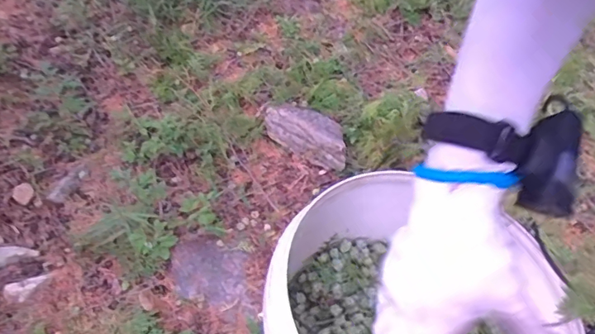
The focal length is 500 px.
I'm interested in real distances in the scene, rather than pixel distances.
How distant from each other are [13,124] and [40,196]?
17.6 cm

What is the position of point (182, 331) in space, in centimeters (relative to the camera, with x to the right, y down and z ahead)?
(-17.7, 25.3, 76.7)

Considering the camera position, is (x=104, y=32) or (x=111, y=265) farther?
(x=104, y=32)

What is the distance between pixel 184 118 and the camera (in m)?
0.994

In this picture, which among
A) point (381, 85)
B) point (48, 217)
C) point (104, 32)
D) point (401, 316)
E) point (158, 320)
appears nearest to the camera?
point (401, 316)

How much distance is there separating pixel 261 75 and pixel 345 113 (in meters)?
0.212

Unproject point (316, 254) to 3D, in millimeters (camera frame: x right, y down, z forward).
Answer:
(25, 110, 634)

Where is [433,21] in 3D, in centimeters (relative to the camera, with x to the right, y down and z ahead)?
(39.6, -42.2, 145.5)

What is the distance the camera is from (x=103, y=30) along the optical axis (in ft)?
3.750

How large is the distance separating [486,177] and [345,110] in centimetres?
82.2

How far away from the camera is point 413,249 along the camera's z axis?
1.200 ft

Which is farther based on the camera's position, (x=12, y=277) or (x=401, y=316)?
(x=12, y=277)

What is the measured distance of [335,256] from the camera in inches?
24.98

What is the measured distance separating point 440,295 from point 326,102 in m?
0.849

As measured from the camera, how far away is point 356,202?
1.937 ft

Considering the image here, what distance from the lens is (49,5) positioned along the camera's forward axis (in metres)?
1.199

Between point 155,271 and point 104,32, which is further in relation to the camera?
point 104,32

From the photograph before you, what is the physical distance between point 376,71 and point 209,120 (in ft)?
1.581

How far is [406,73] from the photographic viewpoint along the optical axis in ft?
4.259

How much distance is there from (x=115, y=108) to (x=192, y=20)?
0.337 meters

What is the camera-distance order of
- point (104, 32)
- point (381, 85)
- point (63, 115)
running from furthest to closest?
point (381, 85) → point (104, 32) → point (63, 115)

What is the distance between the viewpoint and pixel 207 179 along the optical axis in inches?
37.09

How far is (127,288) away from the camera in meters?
0.796
